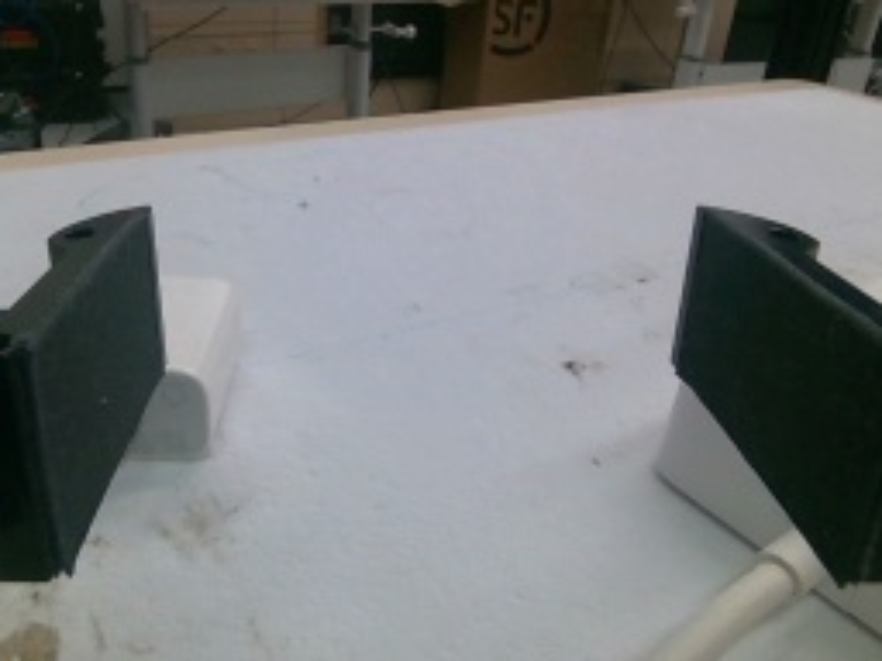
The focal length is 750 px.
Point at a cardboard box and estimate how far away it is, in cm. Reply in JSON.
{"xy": [525, 36], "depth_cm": 265.2}
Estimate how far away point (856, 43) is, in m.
2.466
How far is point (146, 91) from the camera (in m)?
1.779
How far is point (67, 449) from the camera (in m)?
0.074
